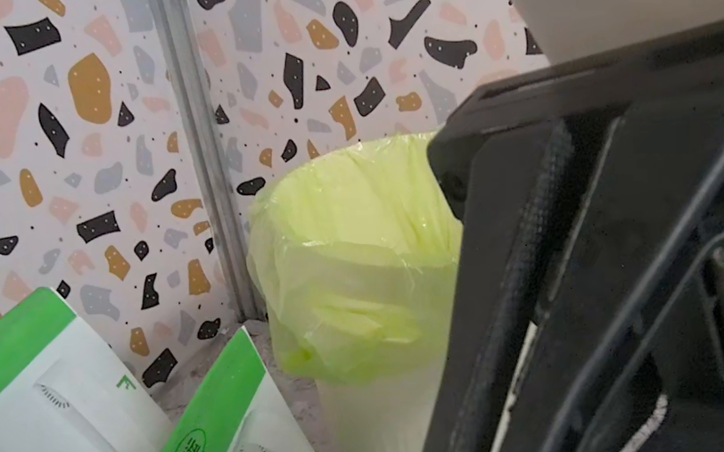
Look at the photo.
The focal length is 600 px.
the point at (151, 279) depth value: 81 cm
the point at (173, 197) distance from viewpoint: 84 cm
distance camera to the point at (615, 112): 10 cm
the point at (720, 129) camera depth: 8 cm
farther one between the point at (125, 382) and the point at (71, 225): the point at (71, 225)
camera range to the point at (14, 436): 41 cm
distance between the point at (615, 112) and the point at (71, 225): 71 cm
